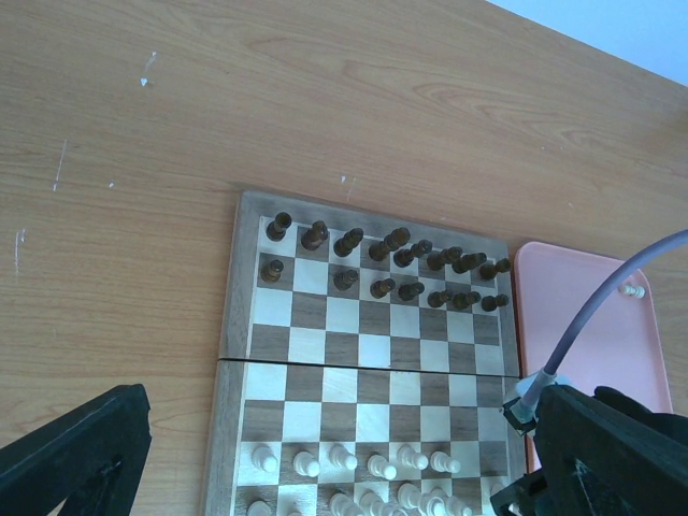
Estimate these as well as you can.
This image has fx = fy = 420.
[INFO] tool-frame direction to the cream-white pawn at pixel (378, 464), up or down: down
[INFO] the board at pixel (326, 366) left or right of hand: left
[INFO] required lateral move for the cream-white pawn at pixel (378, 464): right
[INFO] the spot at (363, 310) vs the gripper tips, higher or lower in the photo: higher
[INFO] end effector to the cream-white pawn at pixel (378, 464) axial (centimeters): 16.3
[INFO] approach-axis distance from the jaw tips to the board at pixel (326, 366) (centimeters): 20.7
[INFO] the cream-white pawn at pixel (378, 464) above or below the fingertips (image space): below
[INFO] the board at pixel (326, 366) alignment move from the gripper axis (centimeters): left 1.4, then down 15.5
